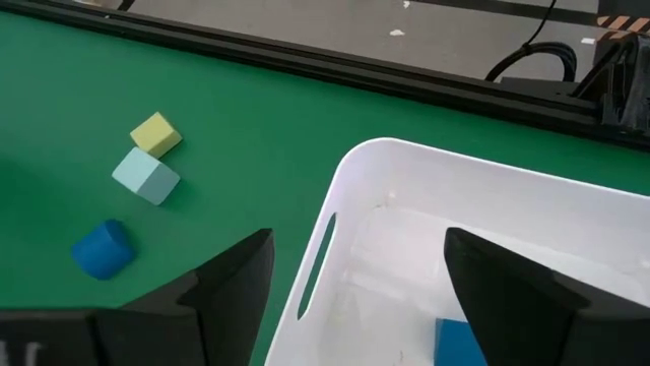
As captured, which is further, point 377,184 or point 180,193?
point 180,193

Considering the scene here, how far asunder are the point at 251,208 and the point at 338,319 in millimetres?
103

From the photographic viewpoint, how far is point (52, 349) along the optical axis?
0.036m

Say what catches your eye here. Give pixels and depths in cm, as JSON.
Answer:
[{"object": "white plastic tub", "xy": [486, 203], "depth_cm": 18.4}]

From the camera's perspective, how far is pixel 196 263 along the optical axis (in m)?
0.241

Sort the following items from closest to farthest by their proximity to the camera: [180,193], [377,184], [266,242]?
[266,242]
[377,184]
[180,193]

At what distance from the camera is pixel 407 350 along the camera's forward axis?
199 millimetres

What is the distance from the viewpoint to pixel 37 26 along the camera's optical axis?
0.375m

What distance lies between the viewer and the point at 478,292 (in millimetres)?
85

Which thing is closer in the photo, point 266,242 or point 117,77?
point 266,242

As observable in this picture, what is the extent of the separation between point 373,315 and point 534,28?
1505mm

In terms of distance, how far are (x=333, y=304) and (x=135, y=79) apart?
28.6cm

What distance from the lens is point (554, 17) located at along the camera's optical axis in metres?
1.290

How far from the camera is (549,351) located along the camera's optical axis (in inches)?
2.44

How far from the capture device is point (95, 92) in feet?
1.059

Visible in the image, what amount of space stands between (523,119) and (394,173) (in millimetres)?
124

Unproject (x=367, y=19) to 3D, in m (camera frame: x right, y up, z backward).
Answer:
(0.177, 0.717, -1.423)

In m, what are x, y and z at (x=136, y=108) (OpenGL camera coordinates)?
(-0.179, 0.072, -0.307)
